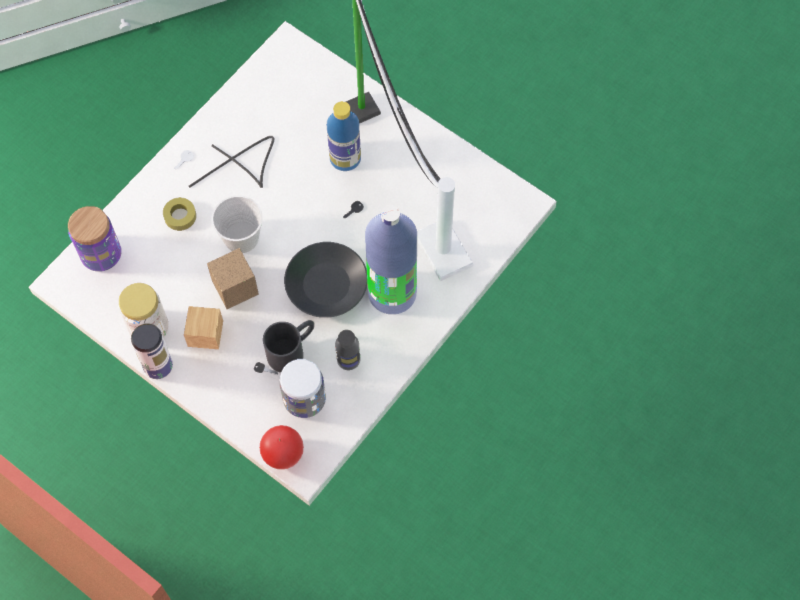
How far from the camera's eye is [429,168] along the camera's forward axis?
2.543 metres

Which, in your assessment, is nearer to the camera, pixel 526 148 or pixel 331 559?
pixel 331 559

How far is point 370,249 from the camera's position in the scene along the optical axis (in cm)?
246.1

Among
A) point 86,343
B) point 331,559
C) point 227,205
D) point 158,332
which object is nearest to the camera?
point 158,332

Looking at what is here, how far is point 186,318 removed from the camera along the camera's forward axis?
2604 mm

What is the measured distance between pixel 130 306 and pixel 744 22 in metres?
1.973

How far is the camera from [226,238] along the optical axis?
264.2 centimetres

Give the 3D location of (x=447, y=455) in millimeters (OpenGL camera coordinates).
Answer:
(106, -349, -3327)

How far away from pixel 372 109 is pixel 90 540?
1.088m

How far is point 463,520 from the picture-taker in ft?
10.713

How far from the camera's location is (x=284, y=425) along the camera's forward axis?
2.528 m

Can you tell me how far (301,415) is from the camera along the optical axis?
2.568 m

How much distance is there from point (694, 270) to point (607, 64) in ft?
1.971

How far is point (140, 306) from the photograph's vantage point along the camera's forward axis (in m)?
2.544

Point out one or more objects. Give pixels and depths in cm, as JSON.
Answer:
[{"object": "cup", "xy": [238, 222], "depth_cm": 273.7}, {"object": "box", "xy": [233, 278], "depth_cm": 261.0}]

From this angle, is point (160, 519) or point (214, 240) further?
point (160, 519)

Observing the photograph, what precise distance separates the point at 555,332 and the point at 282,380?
1.097 metres

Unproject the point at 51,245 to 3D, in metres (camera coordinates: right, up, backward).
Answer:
(-0.833, 0.130, -3.545)
